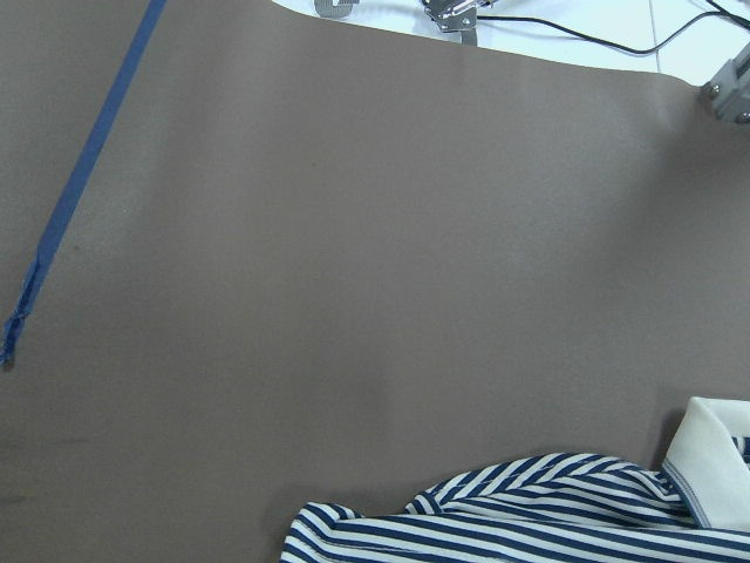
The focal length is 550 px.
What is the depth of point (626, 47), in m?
0.533
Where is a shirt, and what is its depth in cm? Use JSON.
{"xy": [556, 507], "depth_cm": 24.2}
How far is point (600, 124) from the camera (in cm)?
34.5
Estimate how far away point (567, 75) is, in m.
0.360
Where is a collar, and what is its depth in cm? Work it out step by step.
Pixel: (704, 463)
Opposite edges: (706, 399), (706, 527)
Size in pixels = 527 − 399 = 128 px
Physical size ≈ 6.0 cm
Depth = focal length × physical size ÷ size in pixels = 550 × 6.0 ÷ 128 = 25.8 cm
